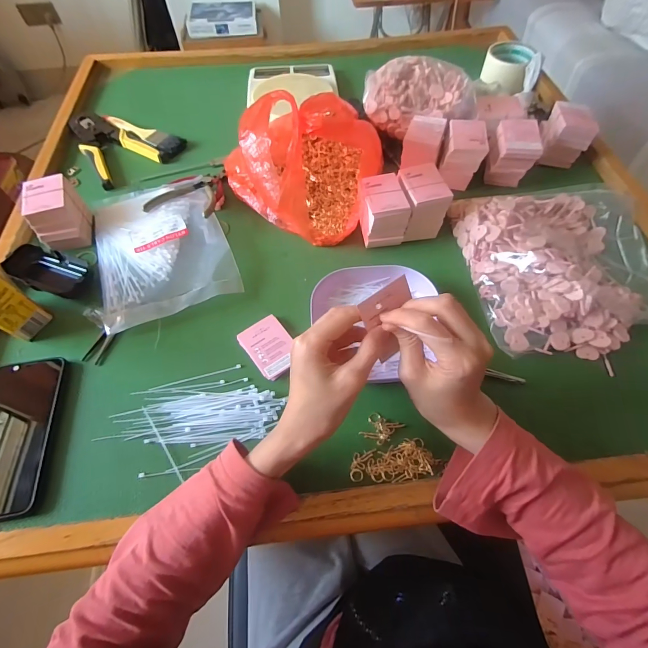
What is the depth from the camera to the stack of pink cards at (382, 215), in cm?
47.3
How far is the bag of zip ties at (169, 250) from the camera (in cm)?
48.2
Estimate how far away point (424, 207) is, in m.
0.455
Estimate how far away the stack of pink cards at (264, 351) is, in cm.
41.3
